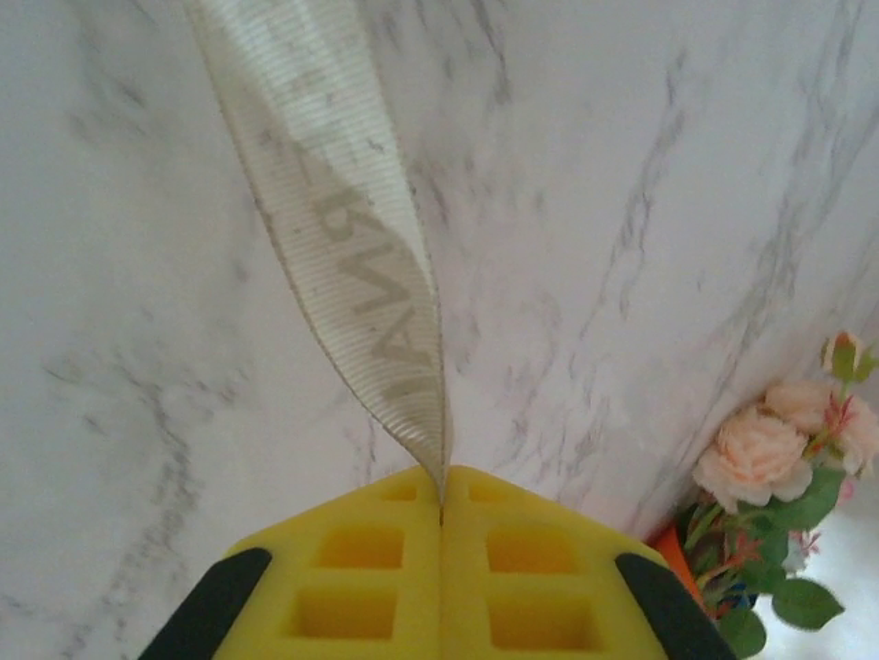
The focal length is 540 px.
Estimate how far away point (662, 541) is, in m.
0.39
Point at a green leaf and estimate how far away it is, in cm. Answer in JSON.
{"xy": [804, 604], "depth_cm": 39.4}
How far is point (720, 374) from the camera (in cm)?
30.9
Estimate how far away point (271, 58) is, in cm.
8.6
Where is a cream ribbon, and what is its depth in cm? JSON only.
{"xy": [291, 69], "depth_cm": 8.6}
